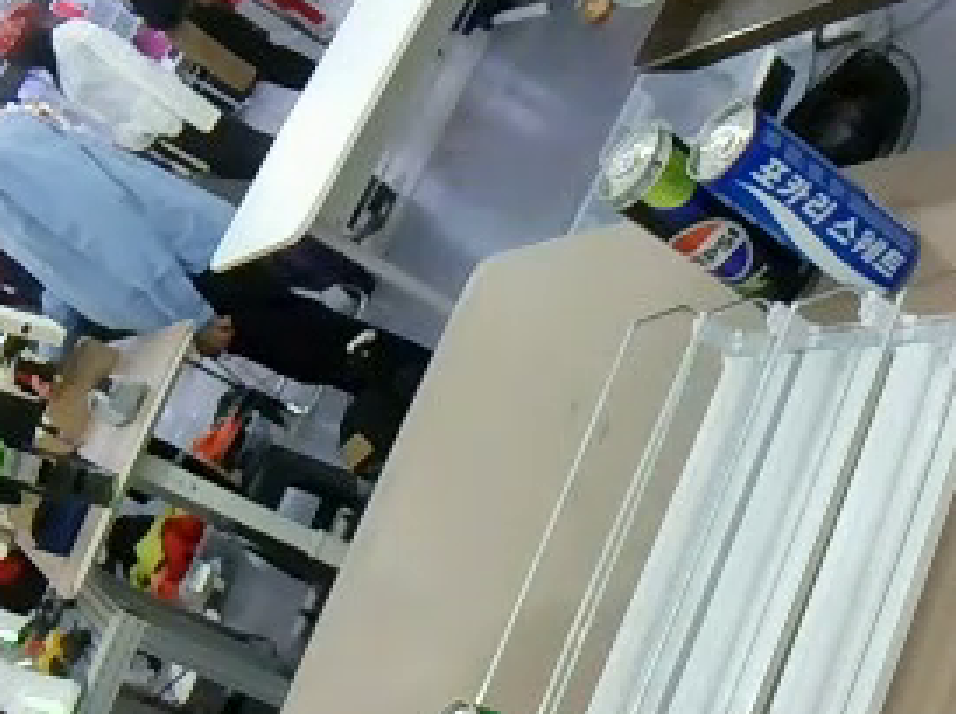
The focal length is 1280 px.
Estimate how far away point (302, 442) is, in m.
3.596
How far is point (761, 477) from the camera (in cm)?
70.8
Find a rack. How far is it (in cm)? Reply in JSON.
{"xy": [765, 537], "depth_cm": 68.5}
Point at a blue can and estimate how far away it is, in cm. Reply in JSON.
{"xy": [758, 166], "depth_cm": 64.1}
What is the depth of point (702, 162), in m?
0.665
